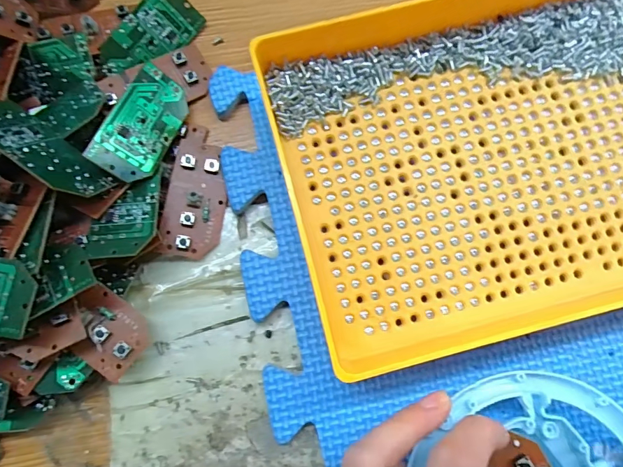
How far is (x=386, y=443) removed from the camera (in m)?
0.139

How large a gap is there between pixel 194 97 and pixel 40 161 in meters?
0.083

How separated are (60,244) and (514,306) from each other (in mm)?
203

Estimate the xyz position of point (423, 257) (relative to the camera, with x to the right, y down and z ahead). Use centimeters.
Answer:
(5.1, 1.1, 17.9)

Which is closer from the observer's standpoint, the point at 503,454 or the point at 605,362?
the point at 503,454

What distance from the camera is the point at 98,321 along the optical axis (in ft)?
0.583

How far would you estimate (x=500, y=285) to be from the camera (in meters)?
0.177

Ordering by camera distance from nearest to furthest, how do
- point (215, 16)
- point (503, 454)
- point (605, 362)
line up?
point (503, 454) → point (605, 362) → point (215, 16)

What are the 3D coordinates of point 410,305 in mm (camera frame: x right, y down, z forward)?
(44, 32, 175)

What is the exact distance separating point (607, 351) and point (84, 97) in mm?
278

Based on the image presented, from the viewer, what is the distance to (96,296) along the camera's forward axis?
18.0 centimetres

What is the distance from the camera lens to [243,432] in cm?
18.4

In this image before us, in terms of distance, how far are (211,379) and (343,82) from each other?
6.20 inches

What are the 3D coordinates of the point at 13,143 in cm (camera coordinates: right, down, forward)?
(-12.3, -3.7, 16.3)

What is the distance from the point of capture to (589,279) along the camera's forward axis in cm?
17.7

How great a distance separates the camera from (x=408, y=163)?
18.7cm

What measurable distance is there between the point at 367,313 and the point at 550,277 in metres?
0.085

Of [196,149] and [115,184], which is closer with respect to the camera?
[115,184]

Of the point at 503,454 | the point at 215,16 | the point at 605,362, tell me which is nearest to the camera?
the point at 503,454

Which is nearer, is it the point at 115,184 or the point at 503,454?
the point at 503,454

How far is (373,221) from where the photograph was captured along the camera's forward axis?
182 mm

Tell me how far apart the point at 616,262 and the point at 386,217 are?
0.348ft

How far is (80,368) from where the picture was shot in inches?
6.89
